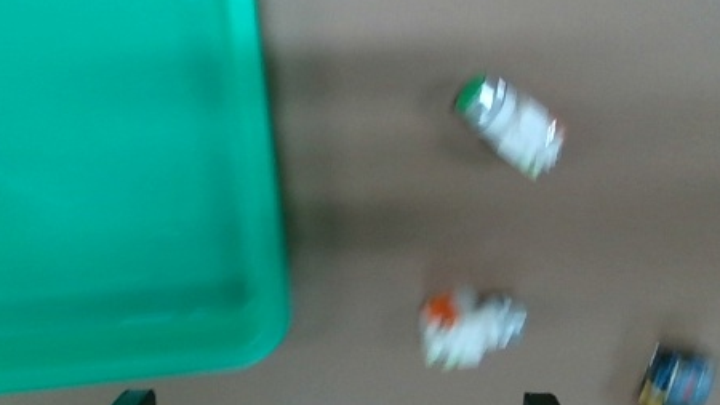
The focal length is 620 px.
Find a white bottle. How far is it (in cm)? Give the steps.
Location: (471, 330)
Edge pixels: (420, 332), (525, 322)
Apparent size = sqrt((525 - 420)^2 + (332 - 322)^2) = 105 px
Physical size ≈ 7.3 cm
Depth = focal length * physical size / apparent size = 620 * 7.3 / 105 = 43.1 cm
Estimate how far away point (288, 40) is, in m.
0.359
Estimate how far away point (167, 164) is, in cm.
37.4
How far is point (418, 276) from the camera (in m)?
0.420
